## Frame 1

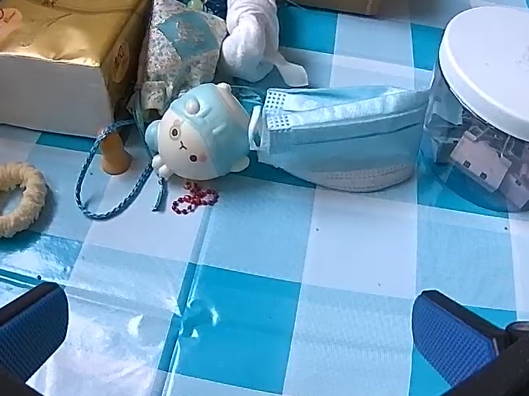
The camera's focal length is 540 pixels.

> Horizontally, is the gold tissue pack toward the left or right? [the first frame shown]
Left.
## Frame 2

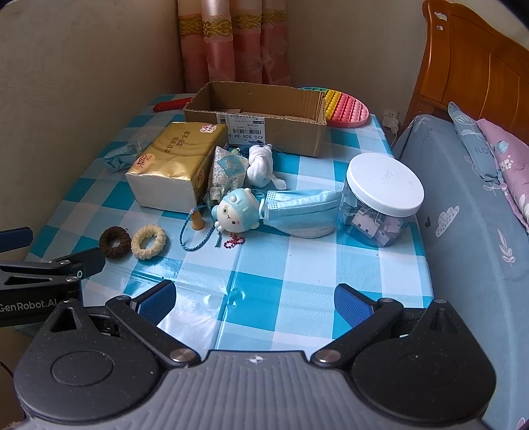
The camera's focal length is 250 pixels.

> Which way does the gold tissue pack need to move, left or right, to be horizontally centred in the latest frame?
Right.
